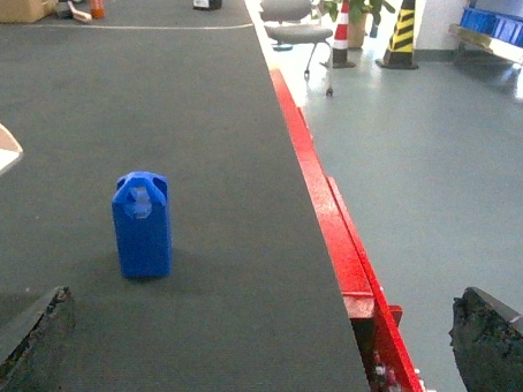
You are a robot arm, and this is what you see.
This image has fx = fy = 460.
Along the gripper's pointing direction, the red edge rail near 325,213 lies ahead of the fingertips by 37.4 centimeters.
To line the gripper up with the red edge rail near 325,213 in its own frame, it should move 10.7 centimeters to the right and 21.0 centimeters down.
